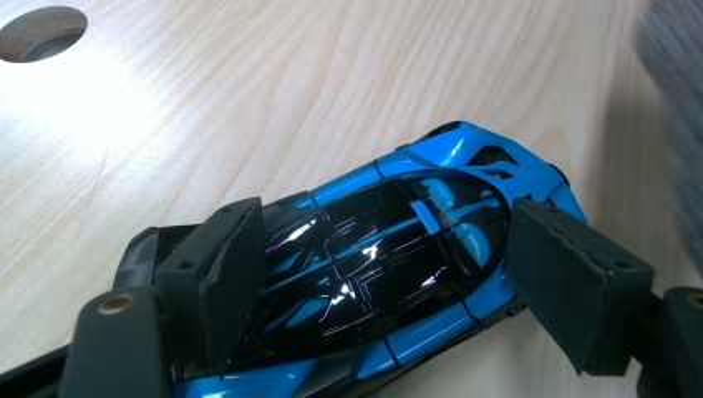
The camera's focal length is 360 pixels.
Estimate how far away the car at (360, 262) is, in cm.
10.0
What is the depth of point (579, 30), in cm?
19.6
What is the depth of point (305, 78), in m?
0.182
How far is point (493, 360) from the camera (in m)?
0.119
